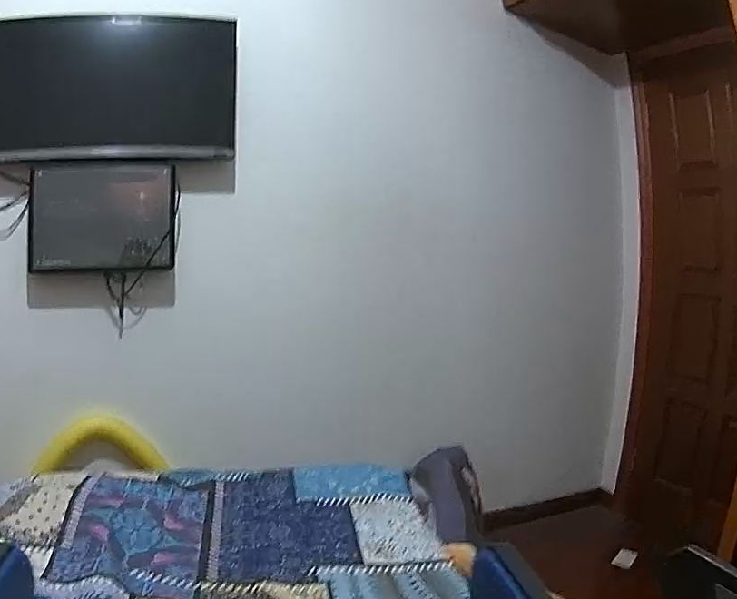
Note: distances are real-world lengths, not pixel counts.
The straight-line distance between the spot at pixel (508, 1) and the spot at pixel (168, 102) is 139.5 centimeters.
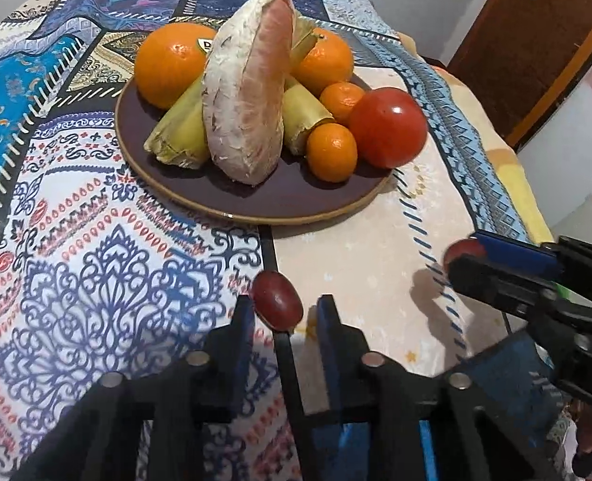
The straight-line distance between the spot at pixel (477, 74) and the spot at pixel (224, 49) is 217.0 centimeters.
